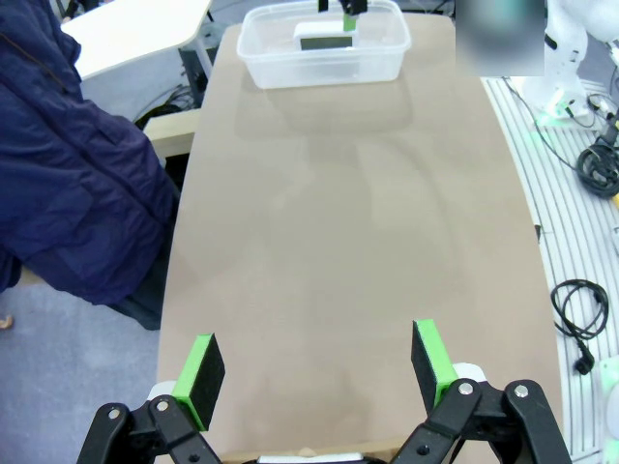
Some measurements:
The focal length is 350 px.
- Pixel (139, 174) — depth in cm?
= 59.2
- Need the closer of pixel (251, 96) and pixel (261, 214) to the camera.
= pixel (261, 214)
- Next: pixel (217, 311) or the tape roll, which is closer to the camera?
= not visible
